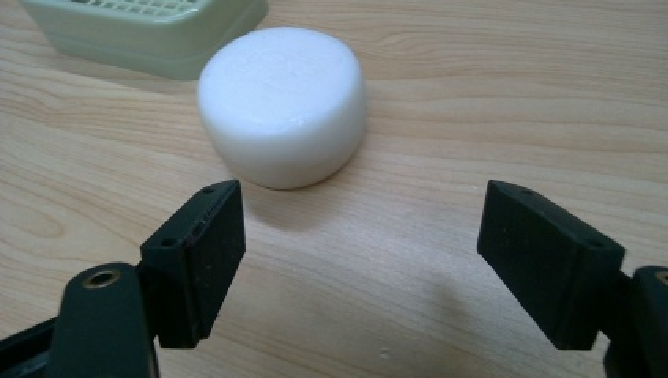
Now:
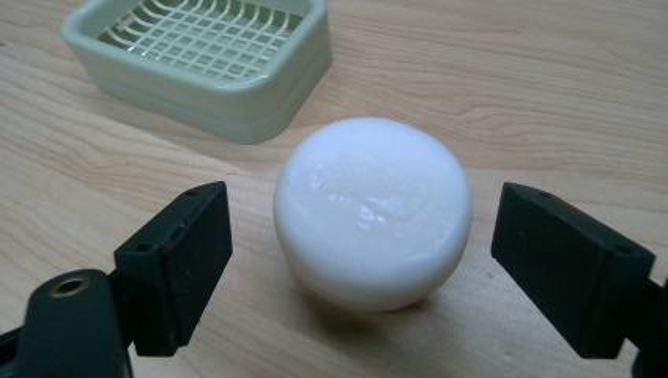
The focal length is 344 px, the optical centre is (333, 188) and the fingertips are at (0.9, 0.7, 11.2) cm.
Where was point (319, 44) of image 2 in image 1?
out of view
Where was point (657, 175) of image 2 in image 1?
[545, 72]
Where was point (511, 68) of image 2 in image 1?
[426, 2]
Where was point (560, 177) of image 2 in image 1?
[462, 80]
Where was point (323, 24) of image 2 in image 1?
out of view
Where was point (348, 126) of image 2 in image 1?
[261, 34]
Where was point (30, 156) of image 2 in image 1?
out of view
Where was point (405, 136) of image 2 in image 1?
[307, 35]
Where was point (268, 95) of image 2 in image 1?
[201, 29]
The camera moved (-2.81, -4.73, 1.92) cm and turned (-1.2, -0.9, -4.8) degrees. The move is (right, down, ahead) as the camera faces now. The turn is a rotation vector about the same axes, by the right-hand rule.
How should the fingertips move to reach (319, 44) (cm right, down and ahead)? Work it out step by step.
In image 1: out of view, so can't triangulate
Depth ≈ 17.1 cm
Right of the camera = (x - centre x) * depth / focal length = (319 - 333) * 17.1 / 344 = -0.7 cm
Down from the camera = (y - centre y) * depth / focal length = (44 - 188) * 17.1 / 344 = -7.2 cm
Offset = (right, down, depth) - fingertips = (-0.7, -7.2, 17.1) - (0.9, 0.7, 11.2) = (-1.6, -7.9, 5.9) cm
Would closing now pinch that exact spot? no
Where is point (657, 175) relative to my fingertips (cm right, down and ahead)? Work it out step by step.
In image 1: (545, 72)
Lens distortion: small
With the camera's turn undone = (545, 72) rotated by (1.2, 0.9, 4.8) degrees = (563, 81)
Parallax in x = 563 - 657 = -94 px
Pixels from centre = 563 - 333 = 230 px
Depth = (focal length * move right - pixels from centre * move ahead) / parallax = (344 * (-2.81) - 230 * 1.92) / (-94) = (-966.64 - 441.6) / (-94) = -1408.24 / (-94) = 15.0 cm
Right of the camera ≈ 14.3 cm
Down from the camera ≈ -0.6 cm
Offset = (right, down, depth) - fingertips = (14.3, -0.6, 15.0) - (0.9, 0.7, 11.2) = (13.4, -1.3, 3.8) cm
Would closing now pinch that exact spot? no
